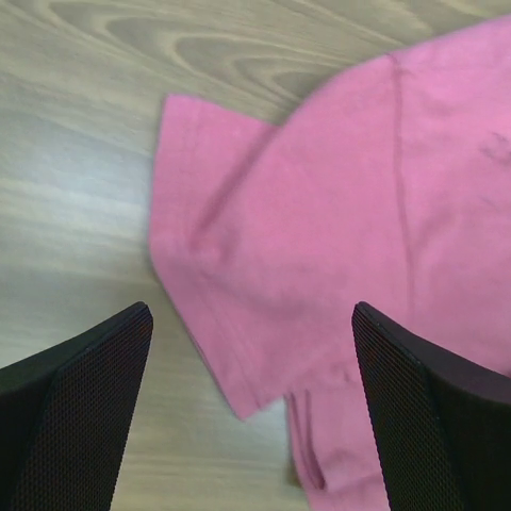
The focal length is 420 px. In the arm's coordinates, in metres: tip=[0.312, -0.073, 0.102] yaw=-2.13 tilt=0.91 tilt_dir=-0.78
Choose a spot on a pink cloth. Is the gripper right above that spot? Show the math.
Pink cloth: pixel (430, 191)
Going straight down, the gripper lands at: (214, 289)
Error right in the picture ~ 0.139 m
Error up in the picture ~ 0.060 m
Picture right, in the arm's axes = (cos(yaw), sin(yaw)) = (cos(-2.13), sin(-2.13)) = (-0.531, -0.848)
Picture up, in the arm's axes = (-sin(yaw), cos(yaw)) = (0.848, -0.531)
Move = error right * picture right + error up * picture up = 0.139 * (-0.531, -0.848) + 0.060 * (0.848, -0.531) = (-0.023, -0.150) m
Goal = tip + move = (0.312, -0.073) + (-0.023, -0.150) = (0.289, -0.223) m
Length of the move = sqrt((-0.023)**2 + (-0.150)**2) = 0.152 m
Lined up (within 0.02 m)? 0.152 >= 0.02, so no
